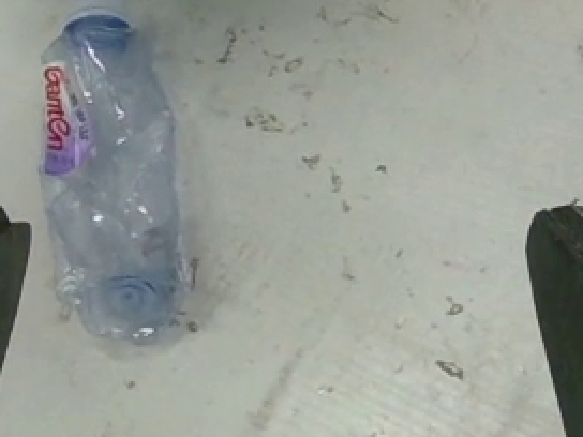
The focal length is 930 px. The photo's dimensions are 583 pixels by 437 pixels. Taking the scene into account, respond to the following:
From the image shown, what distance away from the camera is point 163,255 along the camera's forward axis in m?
0.393

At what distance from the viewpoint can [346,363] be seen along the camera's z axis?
0.368m

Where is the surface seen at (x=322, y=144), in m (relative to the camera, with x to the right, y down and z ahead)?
(0.014, -0.034, 0.416)

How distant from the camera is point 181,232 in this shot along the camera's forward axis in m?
0.402

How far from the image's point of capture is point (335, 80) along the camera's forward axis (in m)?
0.429

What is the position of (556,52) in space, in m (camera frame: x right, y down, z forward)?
(0.115, -0.072, 0.397)

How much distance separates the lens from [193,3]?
0.482 metres

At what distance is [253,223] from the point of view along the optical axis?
16.14 inches

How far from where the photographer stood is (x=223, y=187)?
1.391ft

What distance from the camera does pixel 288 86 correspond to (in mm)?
437

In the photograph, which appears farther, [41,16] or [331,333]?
[41,16]

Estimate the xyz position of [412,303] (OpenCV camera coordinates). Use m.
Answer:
(0.047, 0.032, 0.370)

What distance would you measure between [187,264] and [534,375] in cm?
14.9

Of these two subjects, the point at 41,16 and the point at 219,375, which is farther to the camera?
the point at 41,16

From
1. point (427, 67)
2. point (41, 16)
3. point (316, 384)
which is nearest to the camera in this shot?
point (316, 384)

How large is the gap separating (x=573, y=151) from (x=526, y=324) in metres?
0.075

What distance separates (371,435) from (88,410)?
0.398ft

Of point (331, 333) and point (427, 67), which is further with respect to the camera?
point (427, 67)

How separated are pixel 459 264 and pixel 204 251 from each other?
112 millimetres

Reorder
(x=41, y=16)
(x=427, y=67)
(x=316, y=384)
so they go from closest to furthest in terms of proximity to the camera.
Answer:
(x=316, y=384) → (x=427, y=67) → (x=41, y=16)

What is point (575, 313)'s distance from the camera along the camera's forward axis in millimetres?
129

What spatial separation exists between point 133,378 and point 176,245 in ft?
0.188

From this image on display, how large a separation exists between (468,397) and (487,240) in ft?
0.203
